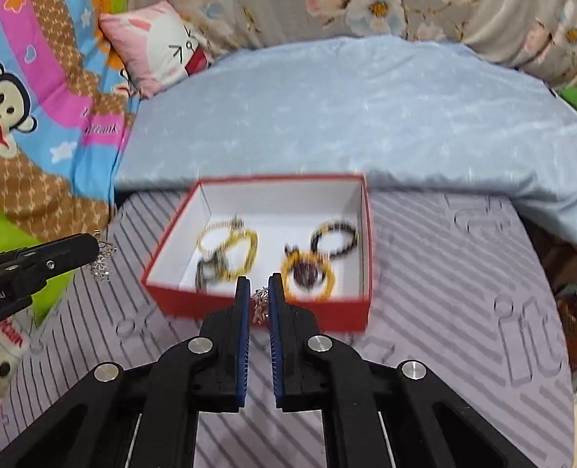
Question: Find the real distance, not the image one, between the spot at pixel (476, 299) and the spot at pixel (217, 33). (in centimetres) Answer in JSON.
Answer: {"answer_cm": 118.6}

Question: What distance is the spot at pixel (189, 310) from the camera at? (in centimetres) Answer in JSON.
Answer: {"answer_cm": 30.4}

Question: Which is farther from the spot the photo was taken from, the spot at pixel (152, 57) or the spot at pixel (3, 232)? Answer in JSON.
Answer: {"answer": "spot at pixel (152, 57)"}

Question: What's the depth to the spot at pixel (503, 141)? (in centimetres) Answer in JSON.
Answer: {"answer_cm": 44.9}

Question: Tell me how far it is between the spot at pixel (189, 310) and the spot at pixel (152, 57). (in centimetres) Answer in JSON.
Answer: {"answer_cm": 86.3}

Question: In terms of distance to the camera, which is greater: the spot at pixel (217, 33) or the spot at pixel (476, 299)? Answer in JSON.
Answer: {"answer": "spot at pixel (217, 33)"}

